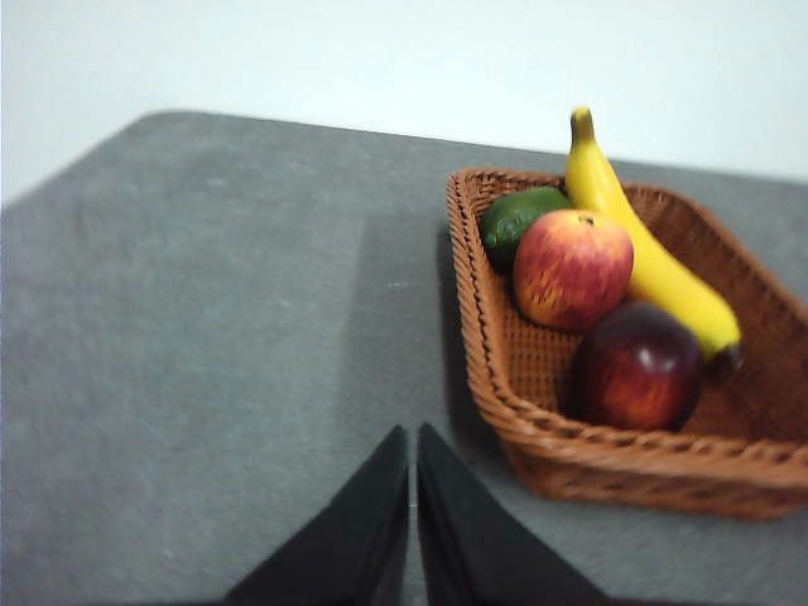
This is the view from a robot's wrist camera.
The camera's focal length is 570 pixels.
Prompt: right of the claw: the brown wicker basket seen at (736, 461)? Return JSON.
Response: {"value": true}

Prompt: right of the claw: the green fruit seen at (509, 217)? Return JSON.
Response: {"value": true}

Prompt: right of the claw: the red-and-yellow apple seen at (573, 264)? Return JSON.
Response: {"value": true}

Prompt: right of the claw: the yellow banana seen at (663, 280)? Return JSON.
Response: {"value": true}

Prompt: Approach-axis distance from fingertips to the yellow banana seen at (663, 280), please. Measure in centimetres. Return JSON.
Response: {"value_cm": 23.5}

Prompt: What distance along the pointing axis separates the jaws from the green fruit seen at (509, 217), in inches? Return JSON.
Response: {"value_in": 11.0}

